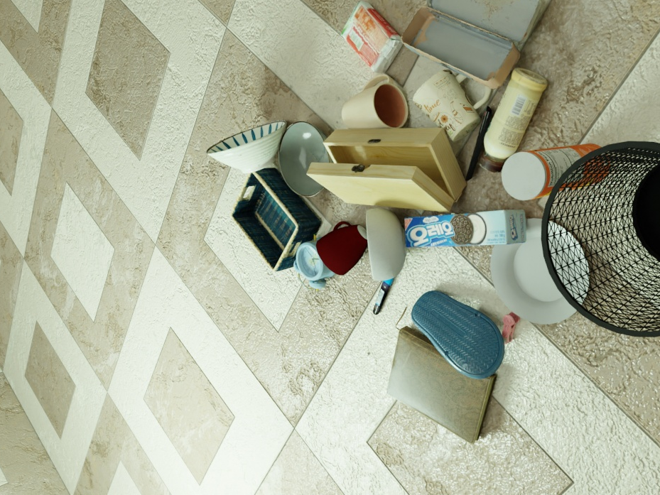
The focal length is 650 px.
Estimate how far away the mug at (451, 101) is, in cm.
108.0
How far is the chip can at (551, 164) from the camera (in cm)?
90.2
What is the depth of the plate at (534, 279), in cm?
105.4
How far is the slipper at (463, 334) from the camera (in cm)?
114.8
